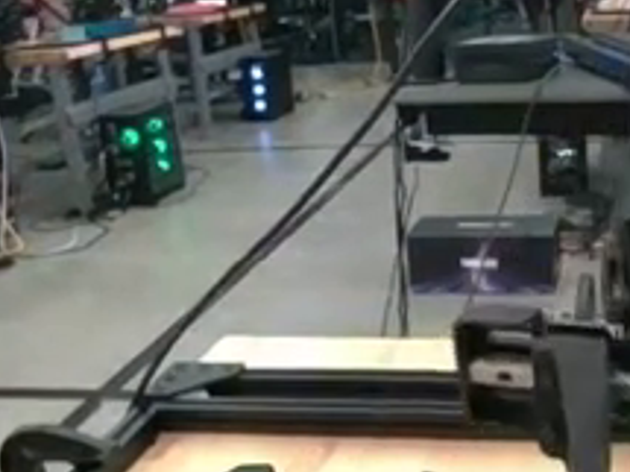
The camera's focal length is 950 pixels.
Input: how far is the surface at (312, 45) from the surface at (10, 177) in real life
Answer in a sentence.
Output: The 3D distance between the surface at (10, 177) and the surface at (312, 45) comes to 170 cm.
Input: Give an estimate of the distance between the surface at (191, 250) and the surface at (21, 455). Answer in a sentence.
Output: The real-world distance between the surface at (191, 250) and the surface at (21, 455) is approximately 345 cm.
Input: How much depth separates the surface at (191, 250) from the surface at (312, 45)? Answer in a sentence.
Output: How much farther the surface at (312, 45) is than the surface at (191, 250) from the camera: 124 cm.
